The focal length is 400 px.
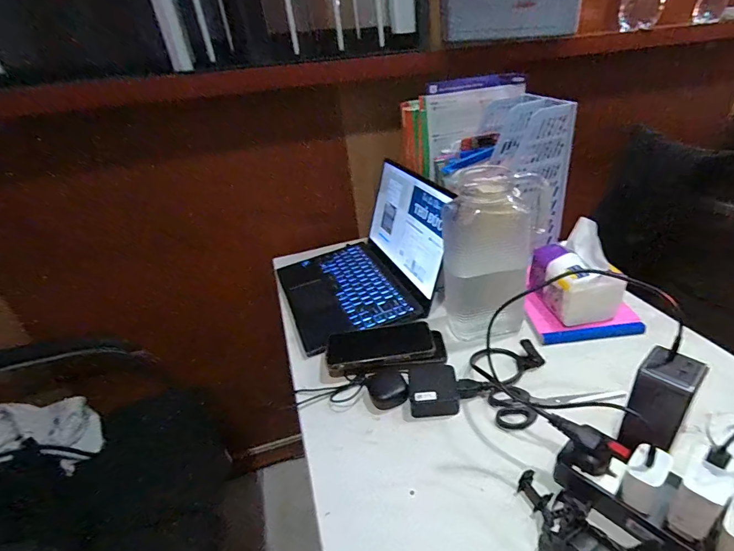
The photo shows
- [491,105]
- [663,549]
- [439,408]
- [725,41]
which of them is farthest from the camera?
[725,41]

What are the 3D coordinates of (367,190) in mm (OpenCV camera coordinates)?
(6, -227, 1083)

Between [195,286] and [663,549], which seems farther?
[195,286]

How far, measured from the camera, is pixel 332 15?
827mm

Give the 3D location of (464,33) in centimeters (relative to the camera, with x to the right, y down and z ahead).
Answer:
(21.6, -52.2, 86.0)

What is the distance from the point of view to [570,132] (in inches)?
27.50

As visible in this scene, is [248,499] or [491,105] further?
[248,499]

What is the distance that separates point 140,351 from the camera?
3.686 ft

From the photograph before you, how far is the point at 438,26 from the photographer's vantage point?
0.883 metres

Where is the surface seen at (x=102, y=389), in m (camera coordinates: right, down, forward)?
(-0.683, 0.302, 1.097)

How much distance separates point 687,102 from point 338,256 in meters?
1.095

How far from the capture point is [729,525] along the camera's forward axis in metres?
0.285

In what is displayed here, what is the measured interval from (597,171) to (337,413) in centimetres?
111.6

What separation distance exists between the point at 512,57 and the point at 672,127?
1.972 ft

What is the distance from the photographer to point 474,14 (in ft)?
2.740

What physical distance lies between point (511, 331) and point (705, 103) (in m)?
1.040

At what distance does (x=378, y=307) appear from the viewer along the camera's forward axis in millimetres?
728

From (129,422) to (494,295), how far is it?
1017mm

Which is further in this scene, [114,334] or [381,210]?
[114,334]

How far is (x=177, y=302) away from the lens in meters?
1.084

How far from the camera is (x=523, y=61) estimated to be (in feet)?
3.107

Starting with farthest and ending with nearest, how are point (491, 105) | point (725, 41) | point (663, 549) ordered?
point (725, 41) → point (491, 105) → point (663, 549)

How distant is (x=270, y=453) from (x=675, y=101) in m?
1.636
